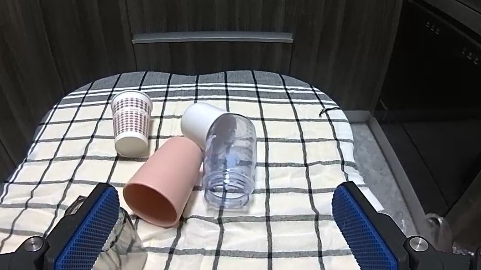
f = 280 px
Question: If air were blown at the pink cup located at (159, 190) from the photo's middle outward, which way would the pink cup located at (159, 190) be pushed, left or right?
Answer: Left.

Question: To put the pink cup located at (159, 190) at the image centre by turning the camera, should the camera turn right or left?
Answer: Left.

Question: Reading the image from its top edge downward, does the white cup located at (197, 120) come before the pink cup located at (159, 190)?
Answer: Yes.

